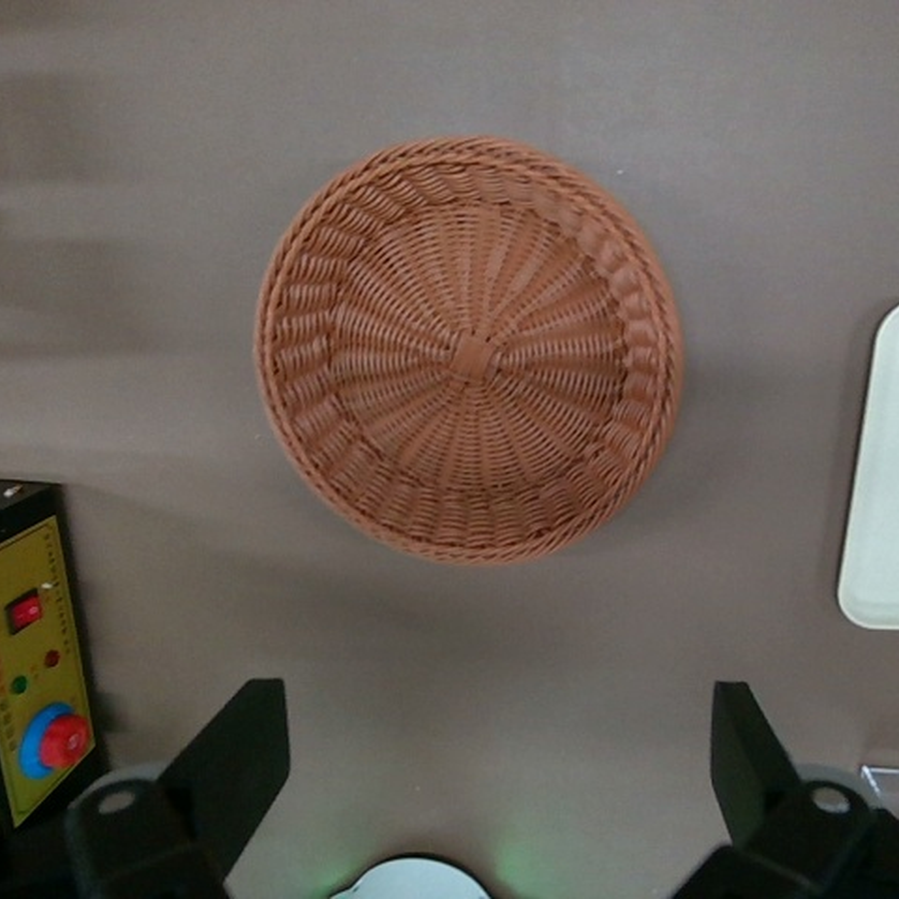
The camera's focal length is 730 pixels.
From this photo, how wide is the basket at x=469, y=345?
28.7 centimeters

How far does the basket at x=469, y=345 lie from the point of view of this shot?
52.8 centimeters

